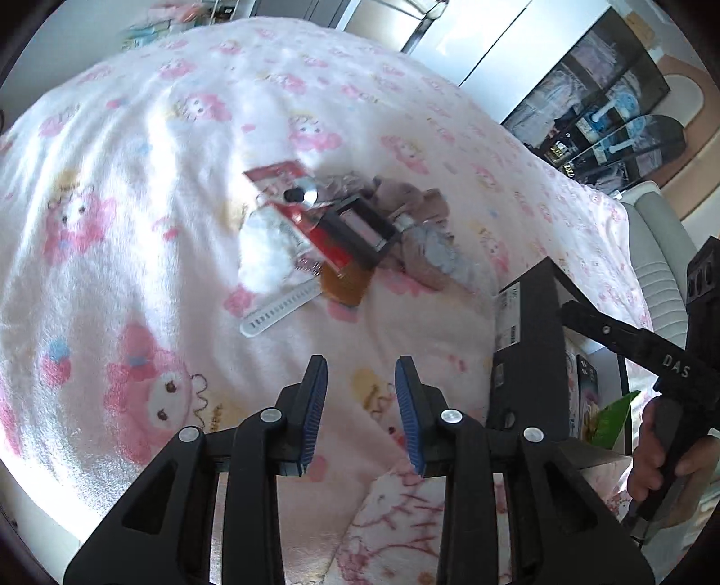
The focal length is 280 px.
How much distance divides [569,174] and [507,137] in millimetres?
1347

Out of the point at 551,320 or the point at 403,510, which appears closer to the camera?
the point at 403,510

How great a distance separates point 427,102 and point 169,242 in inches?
28.41

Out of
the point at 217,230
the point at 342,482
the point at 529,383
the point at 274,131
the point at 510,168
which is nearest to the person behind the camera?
the point at 342,482

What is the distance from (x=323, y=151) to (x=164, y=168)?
194 mm

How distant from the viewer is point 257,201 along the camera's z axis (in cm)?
24.5

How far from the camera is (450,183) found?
42.7 cm

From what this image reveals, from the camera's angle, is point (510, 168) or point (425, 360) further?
point (510, 168)

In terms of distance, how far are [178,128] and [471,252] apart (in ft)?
1.349

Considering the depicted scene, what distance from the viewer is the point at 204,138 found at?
23.4 centimetres

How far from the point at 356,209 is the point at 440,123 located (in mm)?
459

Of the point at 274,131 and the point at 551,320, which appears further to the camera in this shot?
the point at 274,131

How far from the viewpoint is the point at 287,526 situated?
5.48 inches

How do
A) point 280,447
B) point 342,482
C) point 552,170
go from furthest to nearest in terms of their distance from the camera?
point 552,170 > point 342,482 > point 280,447

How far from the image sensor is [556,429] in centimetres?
18.0

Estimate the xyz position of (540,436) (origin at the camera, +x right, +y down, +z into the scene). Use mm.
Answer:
(54, 42, 60)

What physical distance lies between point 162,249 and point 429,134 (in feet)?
1.699

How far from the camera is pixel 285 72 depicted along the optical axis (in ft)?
1.258

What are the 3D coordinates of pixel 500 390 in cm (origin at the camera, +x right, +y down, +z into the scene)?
(16.5, 11.3, 27.6)

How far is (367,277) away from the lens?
0.270m

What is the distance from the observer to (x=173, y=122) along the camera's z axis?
21.8 centimetres

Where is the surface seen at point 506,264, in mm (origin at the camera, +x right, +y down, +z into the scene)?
(246, -47, 409)

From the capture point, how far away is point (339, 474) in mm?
177
